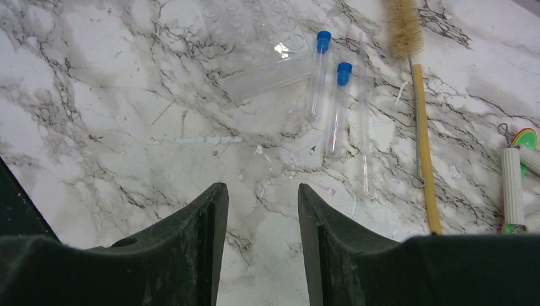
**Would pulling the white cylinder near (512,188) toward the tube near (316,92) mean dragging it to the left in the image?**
Yes

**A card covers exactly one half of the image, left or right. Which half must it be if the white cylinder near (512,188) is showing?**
Left

